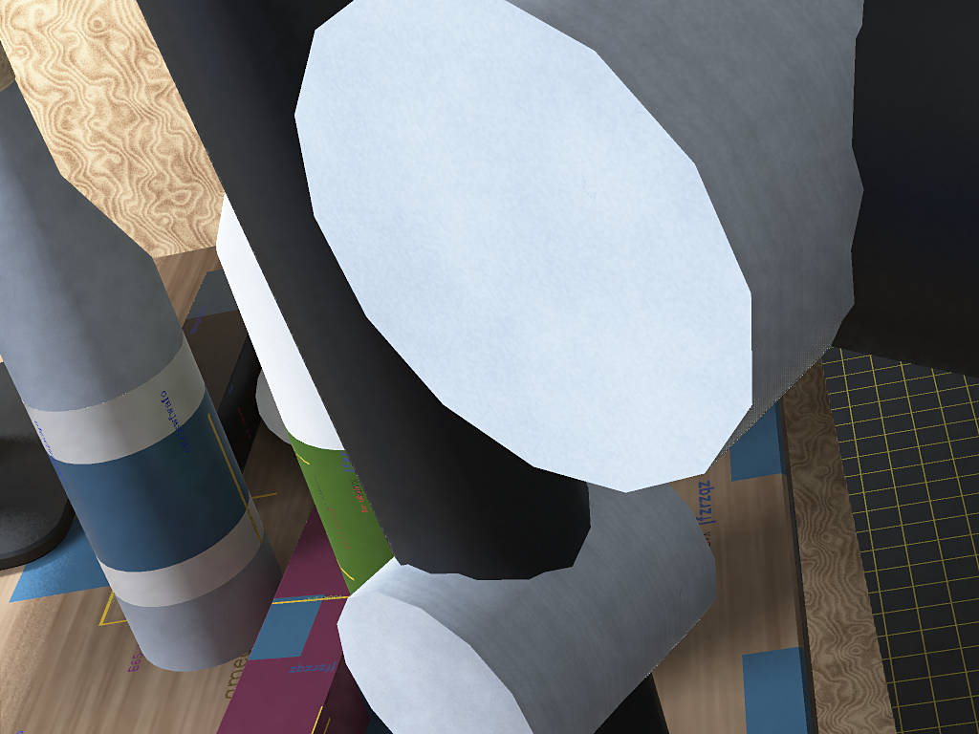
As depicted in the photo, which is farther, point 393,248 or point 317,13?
point 317,13

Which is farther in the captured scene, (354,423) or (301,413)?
(301,413)

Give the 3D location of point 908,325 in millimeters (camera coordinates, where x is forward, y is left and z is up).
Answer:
(253, -58, 6)

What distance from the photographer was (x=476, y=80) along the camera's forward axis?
24.0 centimetres

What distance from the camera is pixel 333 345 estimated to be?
50.5 cm

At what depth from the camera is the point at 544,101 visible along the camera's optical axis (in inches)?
9.19

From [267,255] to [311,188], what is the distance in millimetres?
224

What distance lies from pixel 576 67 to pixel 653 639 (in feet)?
1.17

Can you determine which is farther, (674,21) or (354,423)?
(354,423)

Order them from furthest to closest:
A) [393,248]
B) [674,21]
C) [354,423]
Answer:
[354,423] → [393,248] → [674,21]

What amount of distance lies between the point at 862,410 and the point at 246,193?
208.6 centimetres

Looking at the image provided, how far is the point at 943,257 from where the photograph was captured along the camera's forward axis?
0.794ft

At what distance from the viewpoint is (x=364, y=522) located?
0.70 meters

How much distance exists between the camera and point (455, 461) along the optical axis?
20.38 inches

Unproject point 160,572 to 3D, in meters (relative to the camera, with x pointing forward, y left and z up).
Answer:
(0.823, 0.148, -0.092)

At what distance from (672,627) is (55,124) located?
0.94m

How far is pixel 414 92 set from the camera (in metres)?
0.25

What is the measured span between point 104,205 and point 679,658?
784 millimetres

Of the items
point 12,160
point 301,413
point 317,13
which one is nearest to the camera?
point 317,13

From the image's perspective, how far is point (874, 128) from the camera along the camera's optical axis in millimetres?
241

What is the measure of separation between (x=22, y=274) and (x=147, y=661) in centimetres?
21.3

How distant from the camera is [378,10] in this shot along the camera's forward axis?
0.24 metres

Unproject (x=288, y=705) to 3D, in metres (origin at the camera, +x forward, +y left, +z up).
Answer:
(0.753, 0.083, -0.139)
